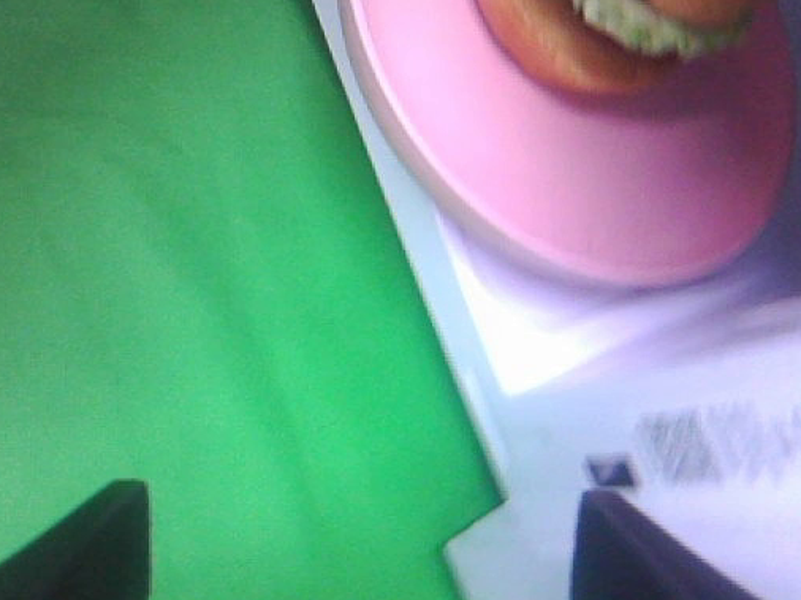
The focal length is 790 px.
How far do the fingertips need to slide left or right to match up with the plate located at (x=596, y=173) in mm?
Estimate: 90 mm right.
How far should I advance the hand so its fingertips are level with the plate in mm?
It's 203 mm.
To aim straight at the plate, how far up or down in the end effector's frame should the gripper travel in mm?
Target offset 21 mm up.
